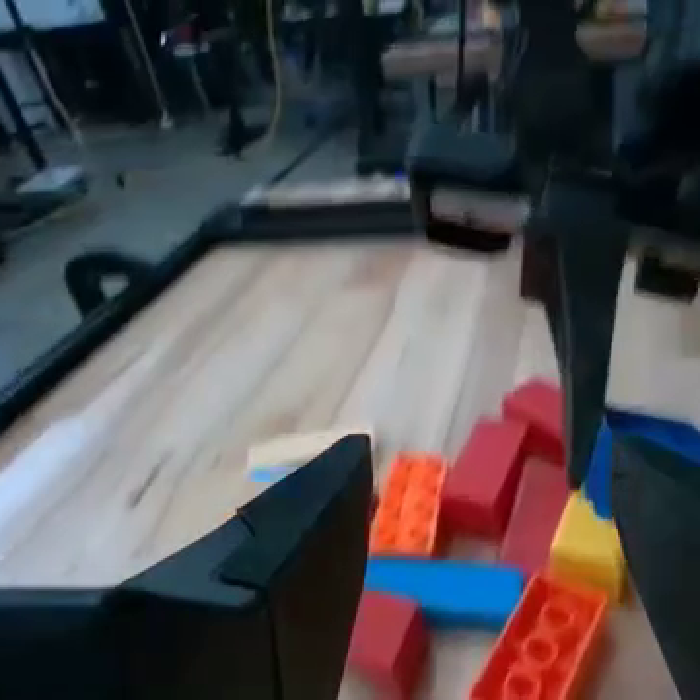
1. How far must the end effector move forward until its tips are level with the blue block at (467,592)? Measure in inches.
4.9 inches
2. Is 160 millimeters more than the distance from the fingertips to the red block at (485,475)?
nope
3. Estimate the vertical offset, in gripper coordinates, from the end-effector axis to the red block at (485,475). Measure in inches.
down 4.1 inches
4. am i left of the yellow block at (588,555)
yep
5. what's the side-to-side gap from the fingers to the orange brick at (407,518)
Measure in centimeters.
left 2.2 centimeters
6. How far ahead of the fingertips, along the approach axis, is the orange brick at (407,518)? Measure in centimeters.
16.3 centimeters
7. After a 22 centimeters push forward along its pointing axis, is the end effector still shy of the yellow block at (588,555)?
nope
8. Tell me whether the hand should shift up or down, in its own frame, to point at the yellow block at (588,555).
down
